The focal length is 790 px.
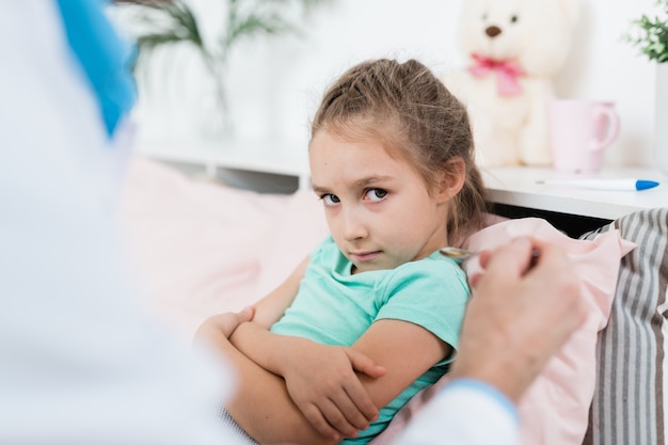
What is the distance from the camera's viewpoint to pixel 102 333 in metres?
0.41

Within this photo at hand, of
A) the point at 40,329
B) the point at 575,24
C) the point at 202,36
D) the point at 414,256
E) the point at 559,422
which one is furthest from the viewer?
the point at 202,36

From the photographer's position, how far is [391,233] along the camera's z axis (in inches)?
39.0

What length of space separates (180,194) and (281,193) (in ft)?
0.76

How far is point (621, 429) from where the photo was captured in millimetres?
866

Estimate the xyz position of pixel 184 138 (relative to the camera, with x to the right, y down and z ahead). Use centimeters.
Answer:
(-46, -26, 242)

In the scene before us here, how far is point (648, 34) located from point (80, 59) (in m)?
0.95

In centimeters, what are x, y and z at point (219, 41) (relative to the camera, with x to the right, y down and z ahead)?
(-33, -52, 225)

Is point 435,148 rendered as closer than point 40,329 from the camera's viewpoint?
No

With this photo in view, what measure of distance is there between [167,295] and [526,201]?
667 millimetres

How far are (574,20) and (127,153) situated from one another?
112cm

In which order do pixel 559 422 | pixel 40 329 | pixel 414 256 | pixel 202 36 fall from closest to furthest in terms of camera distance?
1. pixel 40 329
2. pixel 559 422
3. pixel 414 256
4. pixel 202 36

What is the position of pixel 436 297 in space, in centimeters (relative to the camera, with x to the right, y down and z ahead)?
(12, 8, 90)

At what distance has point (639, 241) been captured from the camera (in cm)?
92

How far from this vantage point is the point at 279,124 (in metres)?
2.25

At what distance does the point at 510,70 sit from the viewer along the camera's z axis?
56.4 inches

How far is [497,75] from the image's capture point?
142 cm

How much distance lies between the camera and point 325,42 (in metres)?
2.07

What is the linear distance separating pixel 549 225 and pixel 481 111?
1.39 feet

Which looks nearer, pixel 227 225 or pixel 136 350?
pixel 136 350

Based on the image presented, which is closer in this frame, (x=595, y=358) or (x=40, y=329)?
(x=40, y=329)

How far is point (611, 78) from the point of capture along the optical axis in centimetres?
147

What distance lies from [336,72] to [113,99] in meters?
1.11
